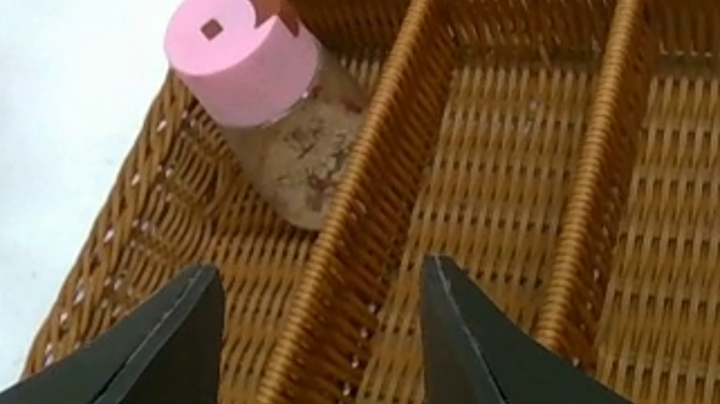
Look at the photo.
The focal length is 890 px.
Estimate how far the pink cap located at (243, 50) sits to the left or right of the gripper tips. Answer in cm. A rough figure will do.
Left by 3 centimeters.
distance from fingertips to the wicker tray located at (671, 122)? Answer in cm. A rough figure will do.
24 centimeters.
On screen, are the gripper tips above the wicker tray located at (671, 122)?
No.
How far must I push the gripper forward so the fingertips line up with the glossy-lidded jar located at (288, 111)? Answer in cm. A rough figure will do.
14 centimeters.
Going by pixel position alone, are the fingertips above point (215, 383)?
Yes.
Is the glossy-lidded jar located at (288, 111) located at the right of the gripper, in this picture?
No.
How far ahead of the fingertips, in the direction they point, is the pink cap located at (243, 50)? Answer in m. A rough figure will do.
0.14 meters.
